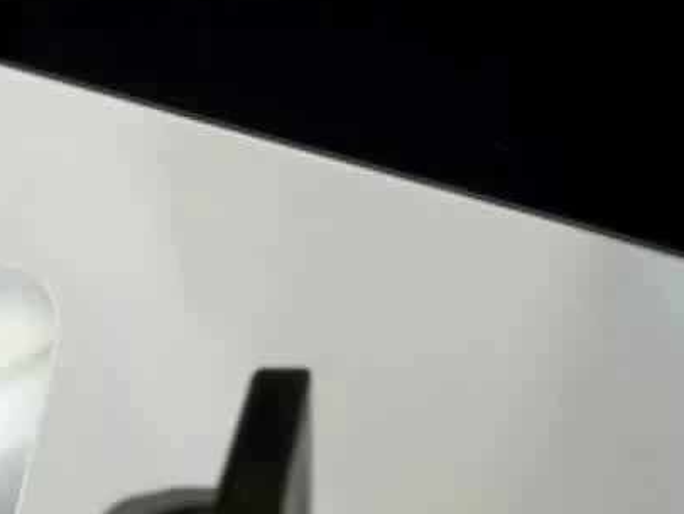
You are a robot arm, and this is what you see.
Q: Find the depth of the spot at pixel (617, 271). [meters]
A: 0.462
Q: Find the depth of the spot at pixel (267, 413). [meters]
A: 0.142
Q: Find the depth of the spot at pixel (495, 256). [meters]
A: 0.473
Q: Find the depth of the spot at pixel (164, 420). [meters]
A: 0.516
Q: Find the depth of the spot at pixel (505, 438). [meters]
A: 0.478
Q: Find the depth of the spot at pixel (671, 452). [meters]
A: 0.462
